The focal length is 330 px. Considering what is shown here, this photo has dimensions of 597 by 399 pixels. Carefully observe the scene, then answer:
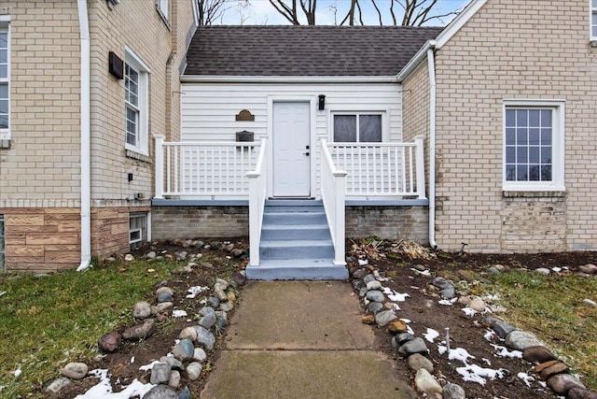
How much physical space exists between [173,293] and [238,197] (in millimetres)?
2925

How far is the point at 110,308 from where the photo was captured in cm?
305

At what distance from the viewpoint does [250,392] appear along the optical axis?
2135 mm

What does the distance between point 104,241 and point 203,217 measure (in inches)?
69.4

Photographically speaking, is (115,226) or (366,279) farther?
(115,226)

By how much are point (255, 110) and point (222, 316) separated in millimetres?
5290

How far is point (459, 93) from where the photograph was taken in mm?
5684

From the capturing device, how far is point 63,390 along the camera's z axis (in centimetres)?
202

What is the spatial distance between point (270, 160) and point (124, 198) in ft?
10.1

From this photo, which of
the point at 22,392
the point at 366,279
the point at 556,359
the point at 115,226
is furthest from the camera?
the point at 115,226

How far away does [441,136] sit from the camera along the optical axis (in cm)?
568

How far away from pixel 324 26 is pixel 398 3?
11.1 meters

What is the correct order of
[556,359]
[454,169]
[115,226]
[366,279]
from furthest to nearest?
[454,169] > [115,226] > [366,279] > [556,359]

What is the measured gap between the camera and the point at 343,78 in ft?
24.1

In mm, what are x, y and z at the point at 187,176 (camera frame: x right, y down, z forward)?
(-2308, -483, 6840)

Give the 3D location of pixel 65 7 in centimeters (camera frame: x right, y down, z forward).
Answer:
(-299, -246, 425)

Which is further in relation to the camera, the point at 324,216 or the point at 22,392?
the point at 324,216

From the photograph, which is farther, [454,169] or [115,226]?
[454,169]

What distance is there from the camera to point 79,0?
4.14 m

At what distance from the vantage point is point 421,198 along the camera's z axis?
18.9 ft

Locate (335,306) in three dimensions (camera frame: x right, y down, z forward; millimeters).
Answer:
(386, 1114, 3461)

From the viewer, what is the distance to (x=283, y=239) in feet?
16.2

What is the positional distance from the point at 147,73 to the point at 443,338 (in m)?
6.04
